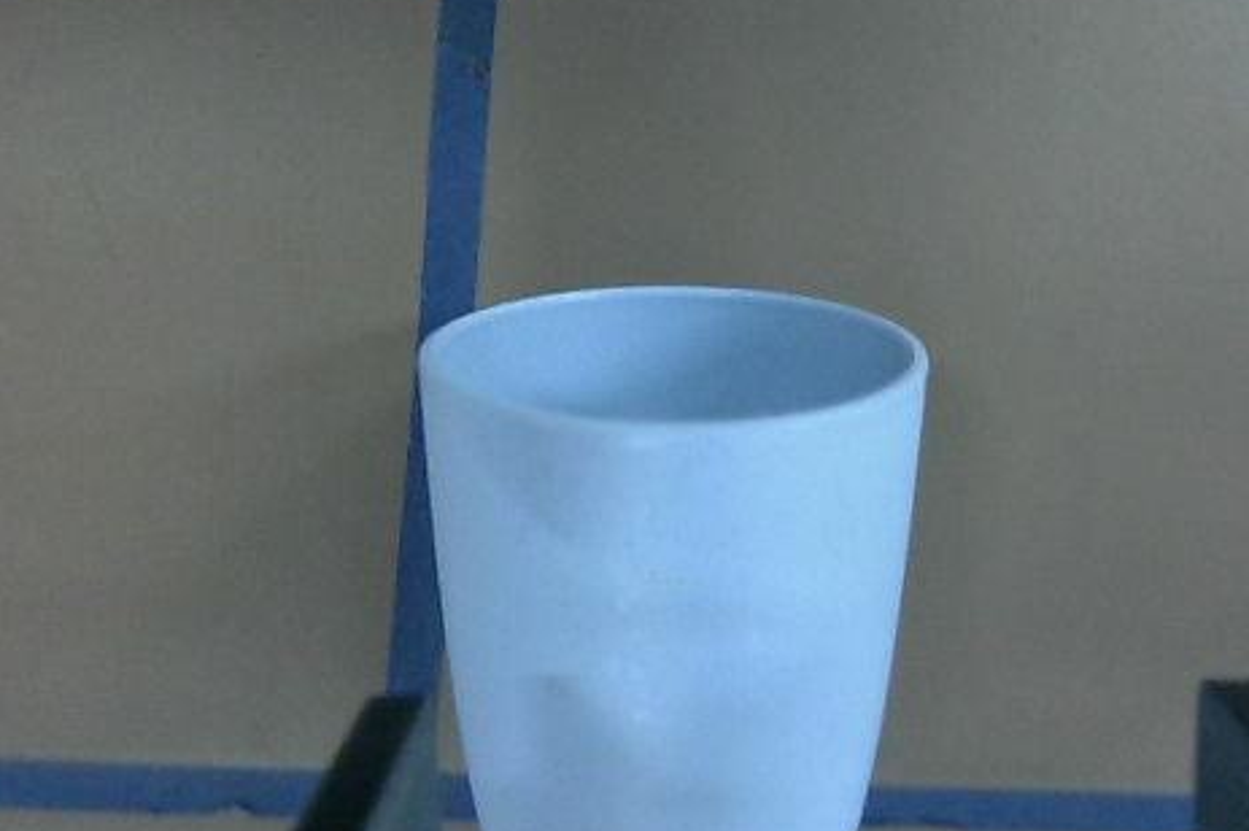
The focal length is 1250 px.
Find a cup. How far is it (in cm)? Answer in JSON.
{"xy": [670, 470], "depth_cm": 17.0}
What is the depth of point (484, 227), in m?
0.234
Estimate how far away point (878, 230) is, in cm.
24.5
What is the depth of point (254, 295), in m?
0.230
